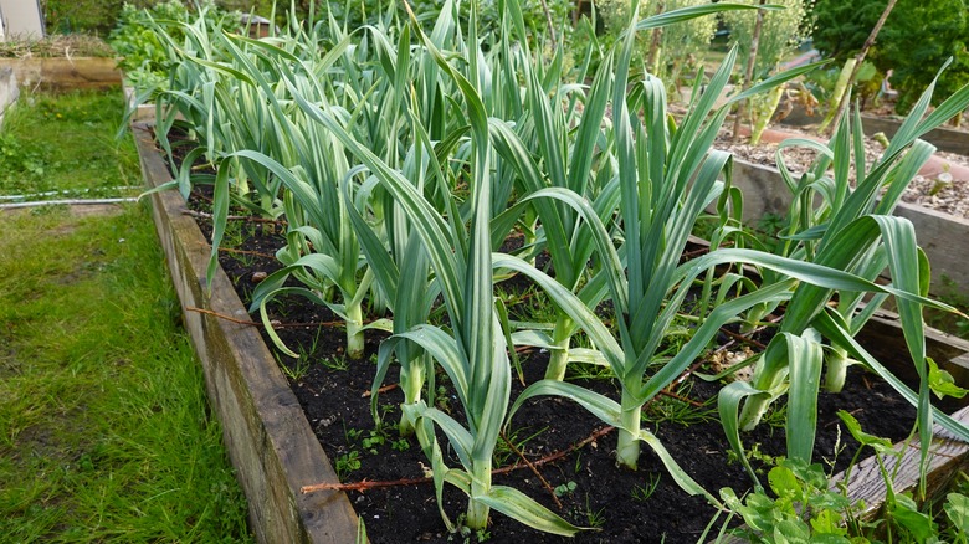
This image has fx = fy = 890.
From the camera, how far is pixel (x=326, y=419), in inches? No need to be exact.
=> 53in
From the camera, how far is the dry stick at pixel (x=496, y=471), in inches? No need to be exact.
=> 47in
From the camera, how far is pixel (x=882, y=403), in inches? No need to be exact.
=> 56in
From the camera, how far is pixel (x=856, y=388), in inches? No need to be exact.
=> 58in
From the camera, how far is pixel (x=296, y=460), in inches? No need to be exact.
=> 47in
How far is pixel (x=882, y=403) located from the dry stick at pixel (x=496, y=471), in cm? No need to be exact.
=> 66cm
